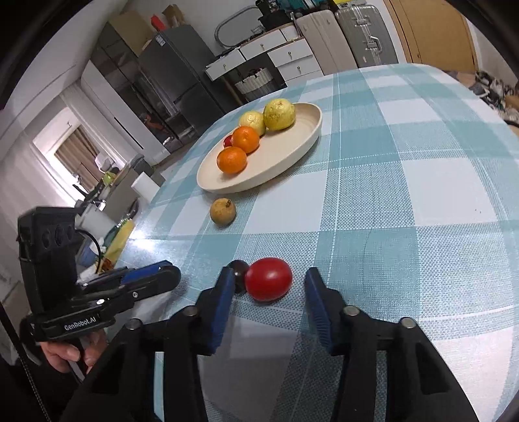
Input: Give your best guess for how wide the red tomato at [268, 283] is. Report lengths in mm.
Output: 31 millimetres
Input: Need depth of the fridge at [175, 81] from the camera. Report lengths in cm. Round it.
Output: 144 centimetres
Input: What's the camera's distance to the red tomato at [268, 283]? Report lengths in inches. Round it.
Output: 5 inches
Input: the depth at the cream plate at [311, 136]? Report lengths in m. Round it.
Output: 0.18 metres
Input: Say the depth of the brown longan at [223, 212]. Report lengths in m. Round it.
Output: 0.19 metres
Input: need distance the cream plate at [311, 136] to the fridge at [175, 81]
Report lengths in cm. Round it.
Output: 207 centimetres
